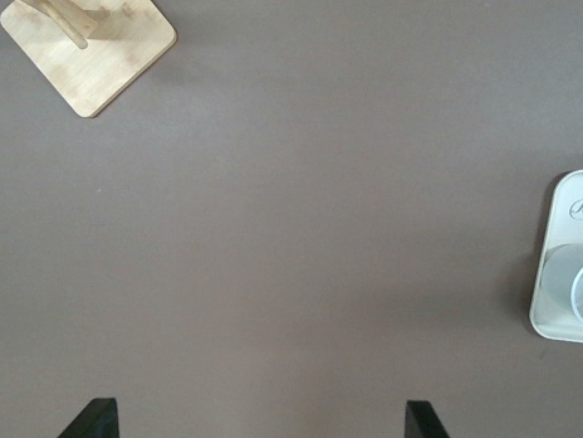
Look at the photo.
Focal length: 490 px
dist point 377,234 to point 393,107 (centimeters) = 16
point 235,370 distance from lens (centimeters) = 66
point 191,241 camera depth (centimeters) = 64
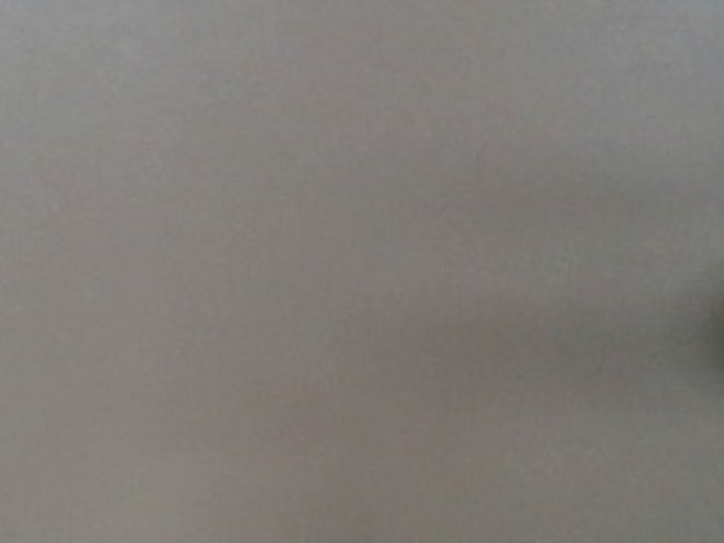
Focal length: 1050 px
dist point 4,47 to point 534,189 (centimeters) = 33
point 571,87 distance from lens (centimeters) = 63
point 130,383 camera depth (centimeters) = 65
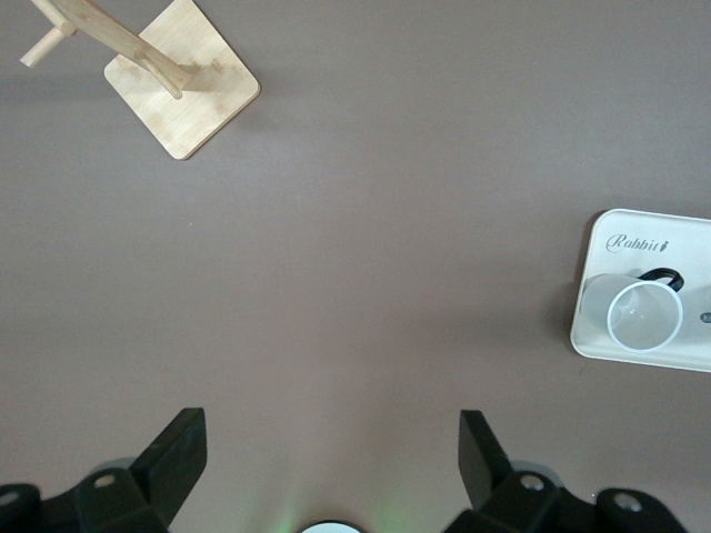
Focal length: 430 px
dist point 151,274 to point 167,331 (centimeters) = 9
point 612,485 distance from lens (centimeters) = 68
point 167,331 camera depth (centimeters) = 66
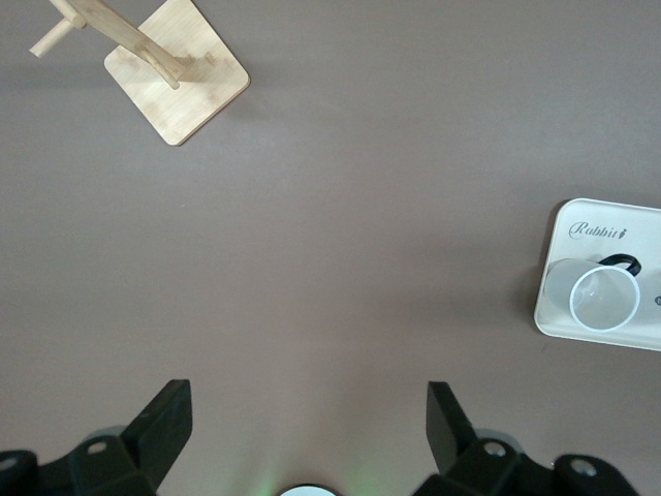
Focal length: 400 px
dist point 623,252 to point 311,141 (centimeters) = 52
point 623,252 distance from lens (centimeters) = 62
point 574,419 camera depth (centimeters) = 67
